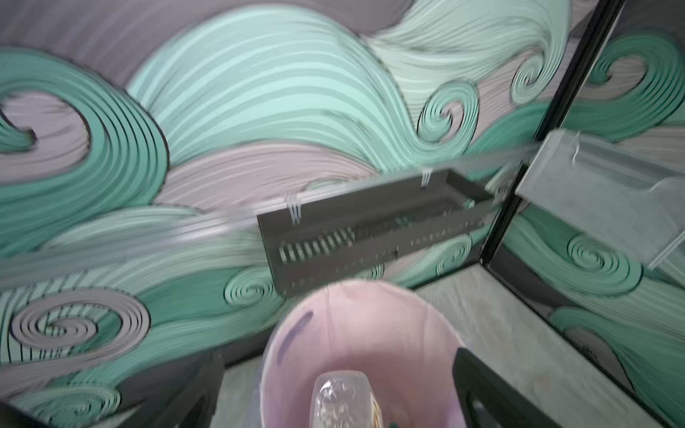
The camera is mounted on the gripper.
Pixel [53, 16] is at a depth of 0.231 m.
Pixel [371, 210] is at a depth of 0.472 m.
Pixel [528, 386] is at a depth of 0.541 m.
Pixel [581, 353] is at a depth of 0.597 m.
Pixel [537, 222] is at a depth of 0.677 m.
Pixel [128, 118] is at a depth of 0.289 m.
